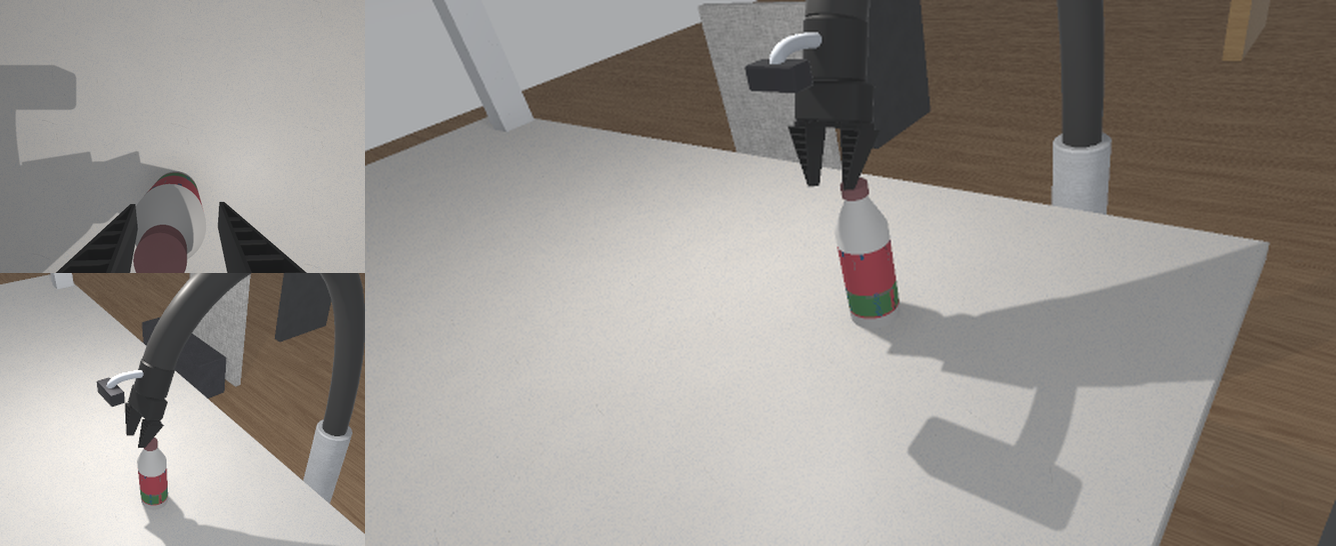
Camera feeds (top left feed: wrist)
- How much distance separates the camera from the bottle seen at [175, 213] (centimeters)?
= 14.9
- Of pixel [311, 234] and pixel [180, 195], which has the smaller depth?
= pixel [180, 195]
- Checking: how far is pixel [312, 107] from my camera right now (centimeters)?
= 29.6
